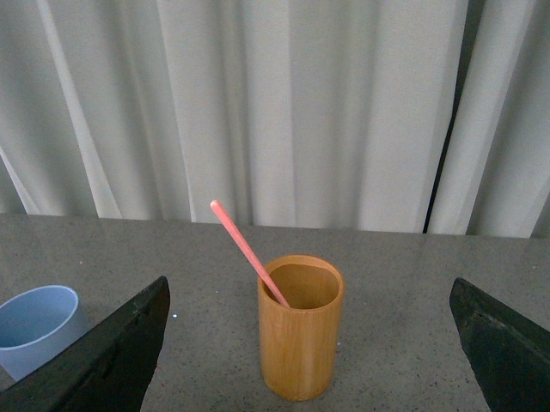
(1) Camera distance of the chopstick at column 247, row 251? Reply in plain English.
Solution: Looks like 307 millimeters.
(2) Out of pixel column 388, row 374 and the holder at column 301, row 344, which is closer in? Reply in plain English.
Solution: Closer: the holder at column 301, row 344
(3) Looking at this photo, what's the depth of pixel column 137, row 76? Reply in plain English.
Solution: Looks like 573 millimeters.
(4) Distance from camera to pixel column 254, row 287: does it exceed 650 millimeters?
Solution: No.
(5) How far does the chopstick at column 247, row 251 sit from pixel column 72, row 275? Reply in plain English.
Solution: Best guess: 387 millimeters.
(6) What's the camera's distance to pixel column 416, row 250? Reply in plain English.
Solution: Close to 579 millimeters.
(7) is pixel column 296, row 45 closer than 300 millimeters to the camera
Solution: No.
(8) How far does pixel column 388, row 374 sit from the holder at column 301, row 344? Reply in plain English.
Solution: Somewhere around 137 millimeters.
